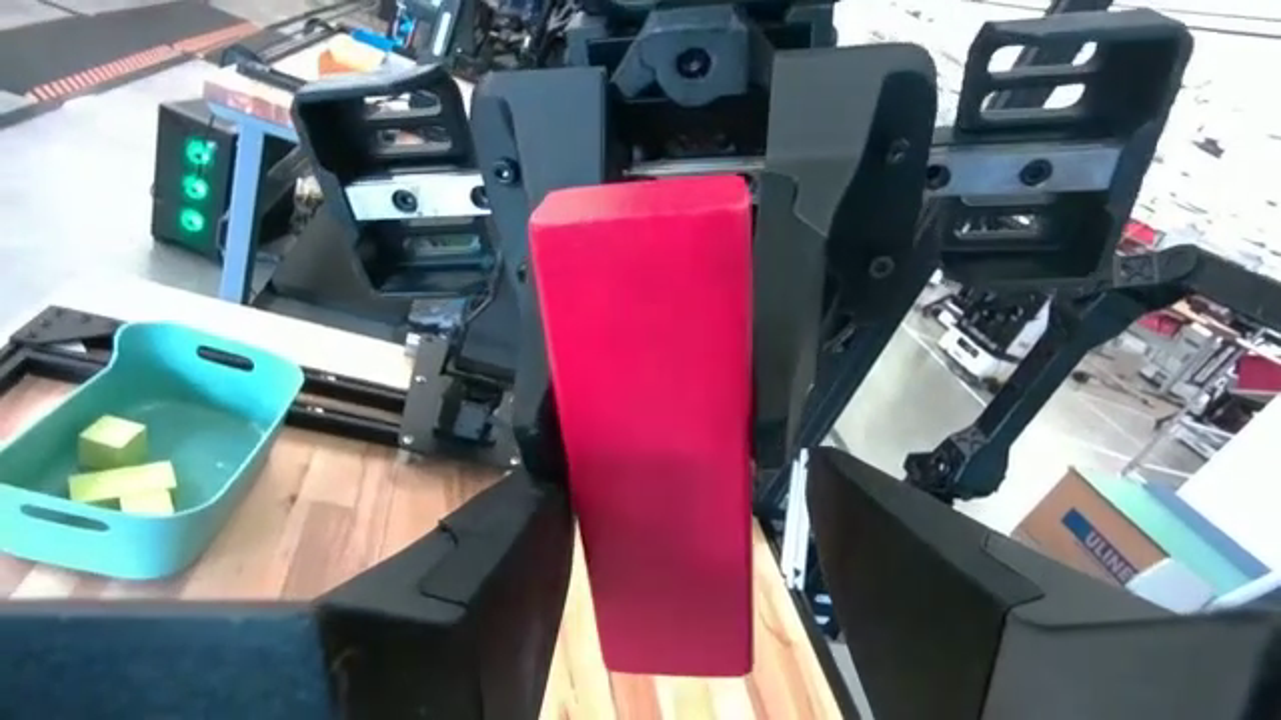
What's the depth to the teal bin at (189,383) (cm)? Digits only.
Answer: 56.9
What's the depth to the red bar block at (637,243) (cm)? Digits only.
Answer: 7.4
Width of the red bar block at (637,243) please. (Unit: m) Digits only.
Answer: 0.025
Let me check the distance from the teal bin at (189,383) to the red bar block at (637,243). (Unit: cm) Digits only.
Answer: 63.8
